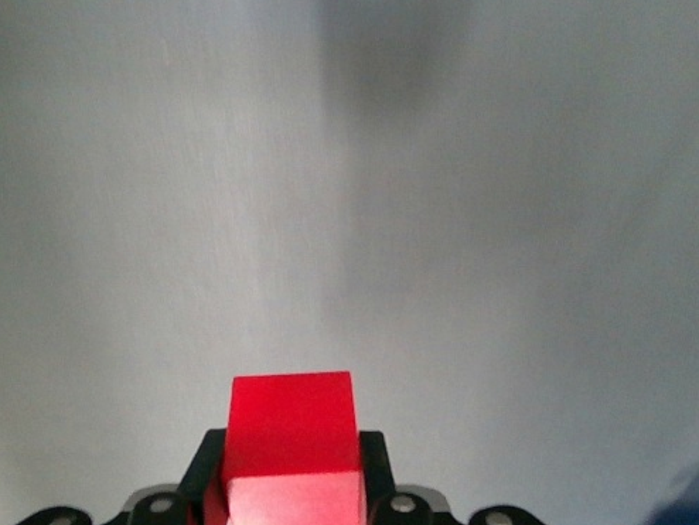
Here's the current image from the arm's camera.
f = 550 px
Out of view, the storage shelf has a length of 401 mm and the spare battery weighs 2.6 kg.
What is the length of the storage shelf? 401 mm
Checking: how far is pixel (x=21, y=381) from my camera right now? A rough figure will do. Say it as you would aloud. Three hundred ten millimetres.
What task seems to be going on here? Gripping a red block
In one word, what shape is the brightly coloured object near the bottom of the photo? Cube
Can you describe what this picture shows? A red block sits between the black jaws of a gripper, in front of a plain, shiny grey surface.
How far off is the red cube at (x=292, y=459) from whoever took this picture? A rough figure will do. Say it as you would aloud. One hundred thirty millimetres.
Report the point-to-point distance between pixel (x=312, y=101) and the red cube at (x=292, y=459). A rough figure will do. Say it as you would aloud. One hundred forty-five millimetres.
